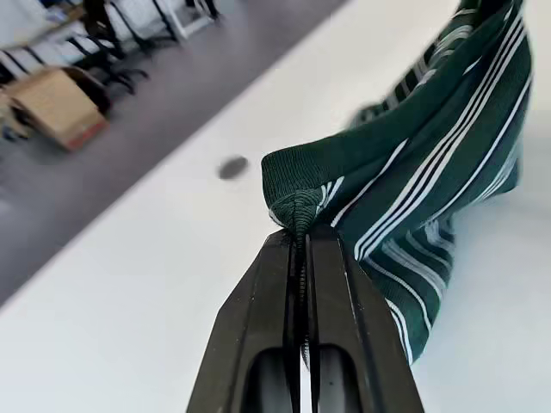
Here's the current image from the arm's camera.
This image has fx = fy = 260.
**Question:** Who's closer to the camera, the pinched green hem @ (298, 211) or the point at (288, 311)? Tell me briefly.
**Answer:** Looks like the point at (288, 311).

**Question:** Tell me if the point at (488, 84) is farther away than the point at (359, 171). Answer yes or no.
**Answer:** yes

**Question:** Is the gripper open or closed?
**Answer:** Closed, pinching the fabric

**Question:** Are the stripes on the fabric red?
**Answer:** No, the stripes are white.

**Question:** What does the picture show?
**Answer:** A black gripper holds a piece of striped green fabric over a white surface, with a cardboard box and furniture blurred in the background.

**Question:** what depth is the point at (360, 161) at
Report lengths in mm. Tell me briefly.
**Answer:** Around 102 mm.

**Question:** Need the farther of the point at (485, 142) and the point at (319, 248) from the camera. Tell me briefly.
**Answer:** The point at (485, 142) is more distant.

